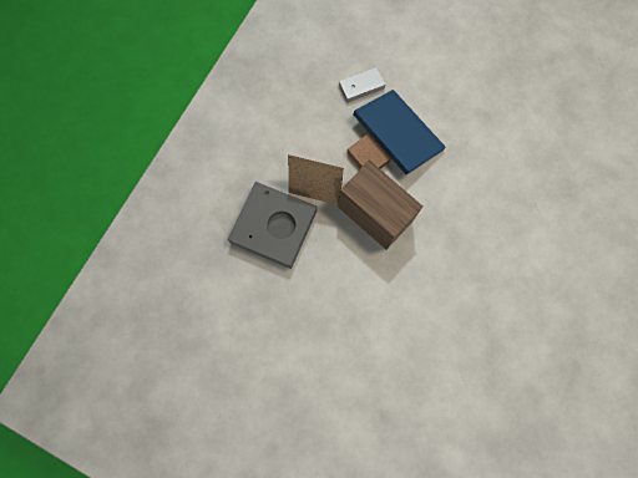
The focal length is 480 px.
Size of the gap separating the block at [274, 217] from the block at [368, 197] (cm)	3.1
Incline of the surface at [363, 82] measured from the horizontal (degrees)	0
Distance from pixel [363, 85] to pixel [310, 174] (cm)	18.7
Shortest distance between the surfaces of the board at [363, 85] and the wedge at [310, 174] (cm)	14.2
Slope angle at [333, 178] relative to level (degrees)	78
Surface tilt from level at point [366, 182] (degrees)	0
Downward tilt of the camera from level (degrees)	76
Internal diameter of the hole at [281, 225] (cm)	4.0
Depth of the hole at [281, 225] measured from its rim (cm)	1.2
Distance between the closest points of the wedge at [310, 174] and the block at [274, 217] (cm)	1.0
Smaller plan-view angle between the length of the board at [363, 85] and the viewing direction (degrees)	69
